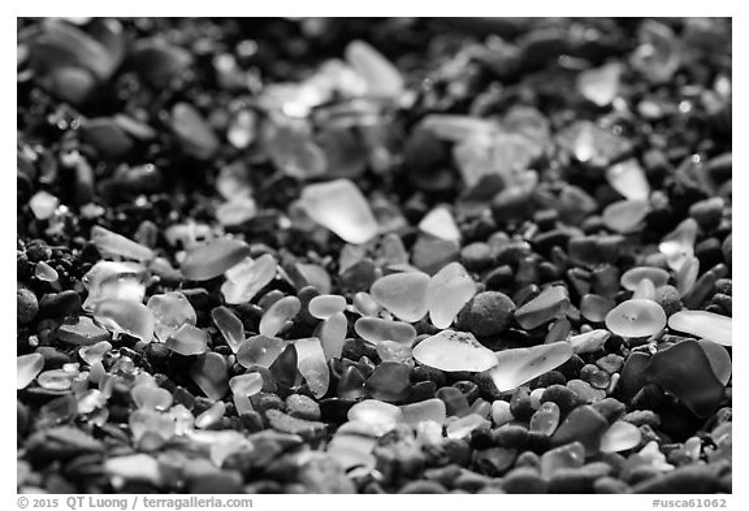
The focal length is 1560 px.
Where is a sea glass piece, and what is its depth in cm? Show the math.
Location: (454, 353)
Endpoints: (414, 349), (496, 359)
Apparent size = √((496 − 414)² + (359 − 349)²) = 83 px
Physical size ≈ 1.4 cm
Distance = focal length × physical size ÷ apparent size = 1560 × 1.4 ÷ 83 = 26.3 cm
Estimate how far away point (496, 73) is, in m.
0.345
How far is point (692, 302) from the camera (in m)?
0.280
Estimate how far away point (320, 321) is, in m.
0.275
